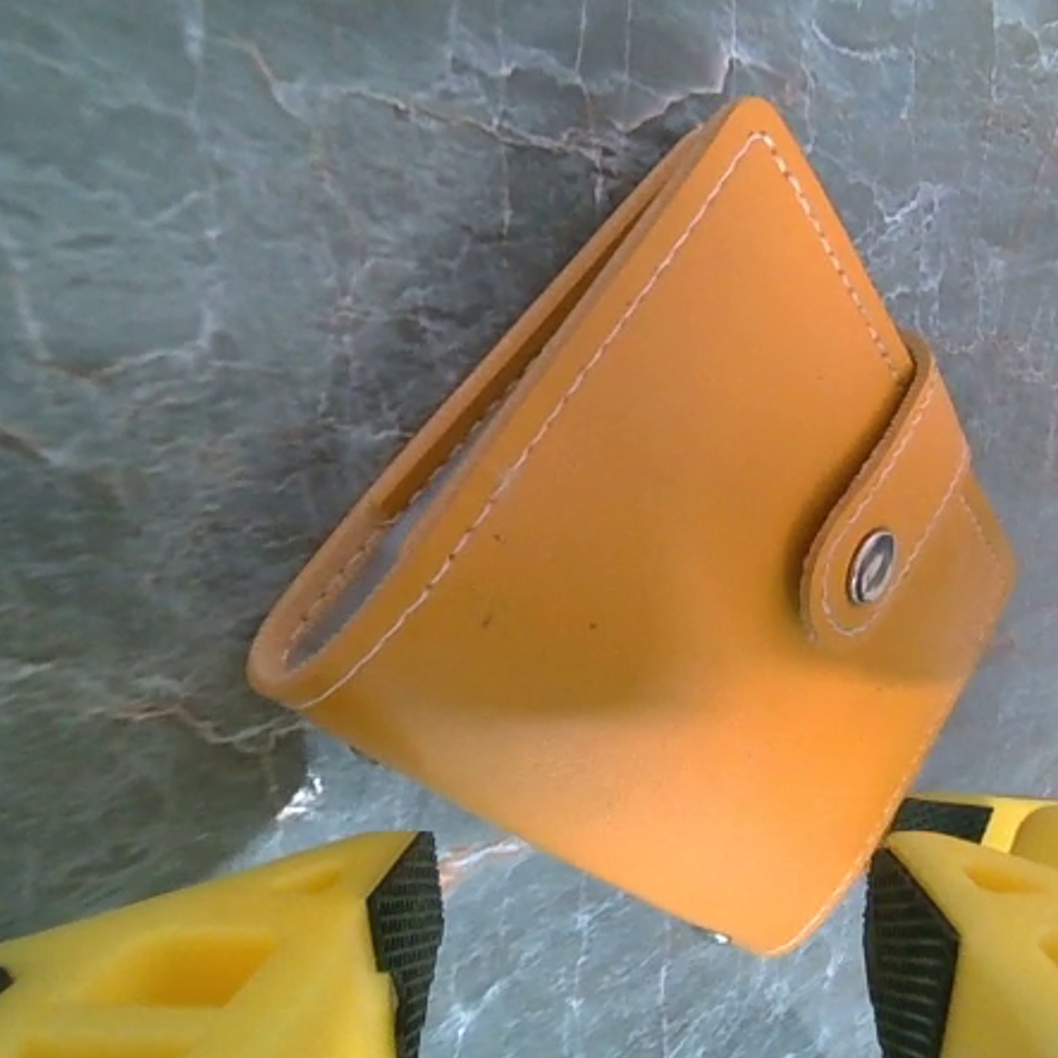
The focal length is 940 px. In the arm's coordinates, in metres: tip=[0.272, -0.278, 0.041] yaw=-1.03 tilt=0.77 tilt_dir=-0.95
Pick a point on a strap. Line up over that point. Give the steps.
Strap: at (882, 526)
Going straight down, the gripper lands at: (562, 808)
Offset right in the image ≈ 0.046 m
Offset up in the image ≈ 0.022 m
Image right, in the arm's axes = (cos(yaw), sin(yaw)) = (cos(-1.03), sin(-1.03)) = (0.515, -0.857)
Image up, in the arm's axes = (-sin(yaw), cos(yaw)) = (0.857, 0.515)
Move = offset right · image right + offset up · image up = 0.046 · (0.515, -0.857) + 0.022 · (0.857, 0.515) = (0.043, -0.028) m
Target = tip + move = (0.272, -0.278) + (0.043, -0.028) = (0.315, -0.306) m
Distance to move = √(0.043² + (-0.028)²) = 0.051 m
Lined up before the move (within 0.02 m)? 0.051 ≥ 0.02, so no
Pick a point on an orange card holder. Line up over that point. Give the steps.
Orange card holder: at (653, 595)
Going straight down, the gripper lands at: (562, 808)
Offset right in the image ≈ 0.012 m
Offset up in the image ≈ 0.022 m
Image right, in the arm's axes = (cos(yaw), sin(yaw)) = (cos(-1.03), sin(-1.03)) = (0.515, -0.857)
Image up, in the arm's axes = (-sin(yaw), cos(yaw)) = (0.857, 0.515)
Move = offset right · image right + offset up · image up = 0.012 · (0.515, -0.857) + 0.022 · (0.857, 0.515) = (0.025, 0.001) m
Target = tip + move = (0.272, -0.278) + (0.025, 0.001) = (0.297, -0.277) m
Distance to move = √(0.025² + 0.001²) = 0.025 m
Lined up before the move (within 0.02 m)? 0.025 ≥ 0.02, so no
